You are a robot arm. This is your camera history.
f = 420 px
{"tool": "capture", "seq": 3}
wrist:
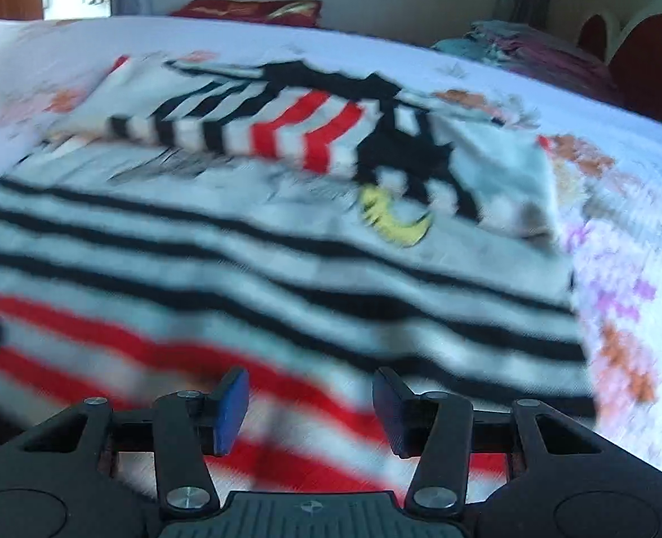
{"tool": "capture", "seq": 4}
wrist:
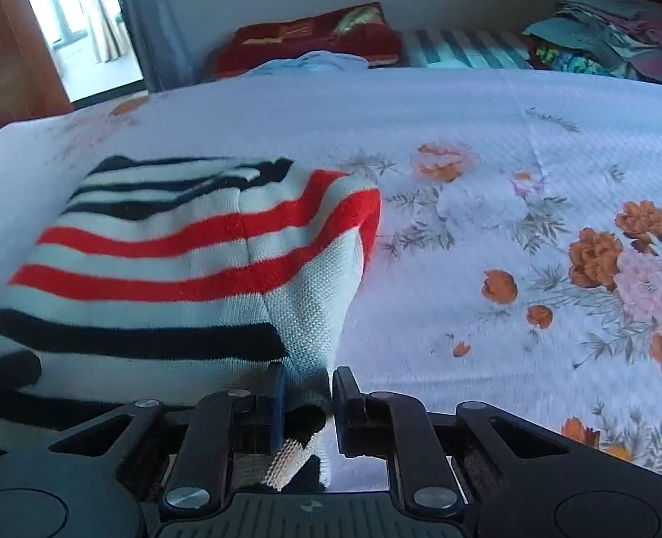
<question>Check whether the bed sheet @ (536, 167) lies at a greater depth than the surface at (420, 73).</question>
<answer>no</answer>
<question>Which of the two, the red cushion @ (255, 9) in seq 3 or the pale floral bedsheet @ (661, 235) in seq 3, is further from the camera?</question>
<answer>red cushion</answer>
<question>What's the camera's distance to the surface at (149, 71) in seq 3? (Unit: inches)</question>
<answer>15.9</answer>
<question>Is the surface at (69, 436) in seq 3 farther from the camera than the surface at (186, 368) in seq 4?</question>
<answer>no</answer>
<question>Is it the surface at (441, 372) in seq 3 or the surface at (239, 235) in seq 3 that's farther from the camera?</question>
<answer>surface at (239, 235) in seq 3</answer>
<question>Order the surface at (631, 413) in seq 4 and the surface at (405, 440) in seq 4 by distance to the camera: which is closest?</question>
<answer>surface at (405, 440) in seq 4</answer>
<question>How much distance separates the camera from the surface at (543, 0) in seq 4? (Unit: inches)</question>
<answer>53.6</answer>
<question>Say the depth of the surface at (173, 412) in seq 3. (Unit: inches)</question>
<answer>3.2</answer>
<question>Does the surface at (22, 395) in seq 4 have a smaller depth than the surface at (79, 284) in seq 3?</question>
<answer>yes</answer>
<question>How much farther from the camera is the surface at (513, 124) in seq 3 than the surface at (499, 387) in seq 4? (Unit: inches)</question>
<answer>11.0</answer>
